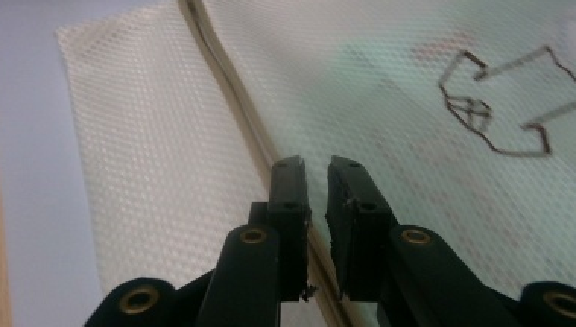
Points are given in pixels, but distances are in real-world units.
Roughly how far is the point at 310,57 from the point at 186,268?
0.434 ft

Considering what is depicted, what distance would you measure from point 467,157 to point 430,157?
0.02m

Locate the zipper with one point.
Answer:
(227, 79)

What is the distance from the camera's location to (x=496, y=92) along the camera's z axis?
17.2cm

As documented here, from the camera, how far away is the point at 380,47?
19.2cm

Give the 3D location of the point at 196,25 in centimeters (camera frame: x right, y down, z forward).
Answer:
(-5.6, -8.5, 20.3)

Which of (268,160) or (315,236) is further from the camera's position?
(268,160)

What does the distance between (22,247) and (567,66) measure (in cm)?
28.7

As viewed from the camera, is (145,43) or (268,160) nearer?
(268,160)

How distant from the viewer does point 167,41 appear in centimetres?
19.9

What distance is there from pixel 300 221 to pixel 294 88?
0.11 m

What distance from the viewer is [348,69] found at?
0.615 feet

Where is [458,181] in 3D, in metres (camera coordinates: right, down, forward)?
(0.077, 0.008, 0.150)

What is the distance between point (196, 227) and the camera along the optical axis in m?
0.14

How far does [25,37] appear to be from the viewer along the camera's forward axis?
0.20 meters

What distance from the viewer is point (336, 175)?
0.10 meters

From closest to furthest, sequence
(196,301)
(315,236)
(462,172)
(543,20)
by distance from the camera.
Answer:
(196,301) < (315,236) < (462,172) < (543,20)

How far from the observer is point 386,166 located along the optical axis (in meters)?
0.15
